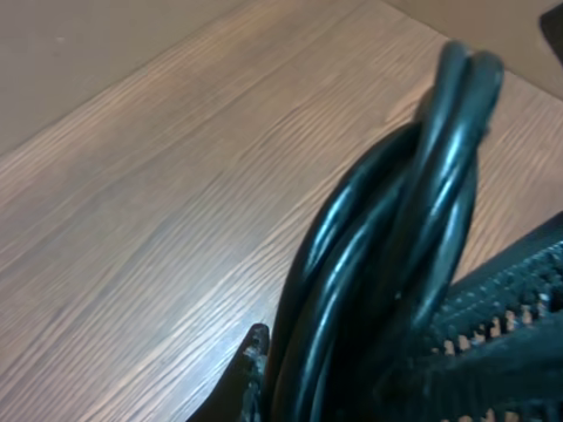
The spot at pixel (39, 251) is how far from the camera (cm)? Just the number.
50.7
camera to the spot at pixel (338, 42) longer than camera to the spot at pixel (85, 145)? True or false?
true
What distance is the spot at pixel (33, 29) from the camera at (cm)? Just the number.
50.8
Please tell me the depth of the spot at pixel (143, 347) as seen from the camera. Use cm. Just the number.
45.3
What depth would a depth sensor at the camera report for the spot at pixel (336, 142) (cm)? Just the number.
59.3
